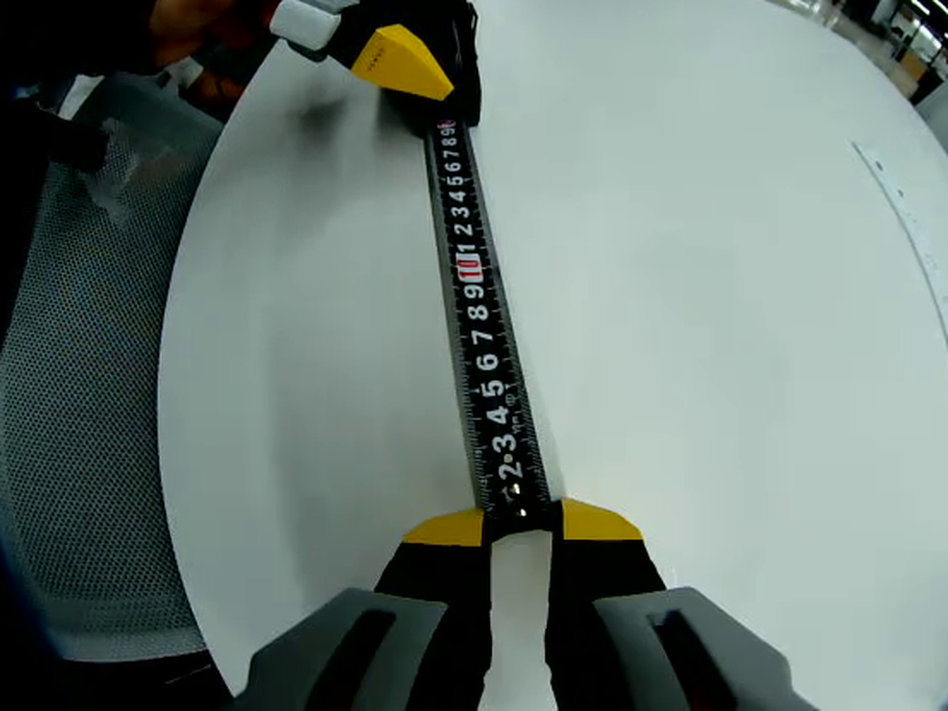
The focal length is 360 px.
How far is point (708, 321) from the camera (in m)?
0.15
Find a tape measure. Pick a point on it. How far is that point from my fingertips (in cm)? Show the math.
Where the fingertips would meet: at (533, 487), depth ≈ 12.5 cm
Tape measure: at (503, 441), depth ≈ 11.0 cm
Forward = object depth - fingertip depth = 11.0 - 12.5 = -1.5 cm
Right of the fingertips ≈ -1.0 cm
Down from the fingertips ≈ -2.4 cm
Distance = √(forward² + right² + down²) = √((-1.5)² + (-1.0)² + (-2.4)²) = 3.0 cm
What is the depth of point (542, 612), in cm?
10.9
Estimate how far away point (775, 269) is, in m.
0.15
